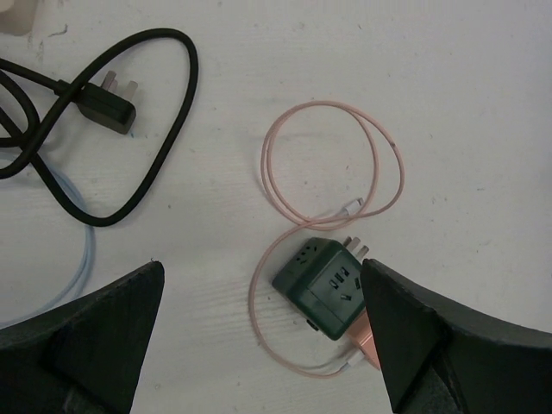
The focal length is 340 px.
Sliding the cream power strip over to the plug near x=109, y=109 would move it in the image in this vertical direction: down.
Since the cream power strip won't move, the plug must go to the left in the image to meet it.
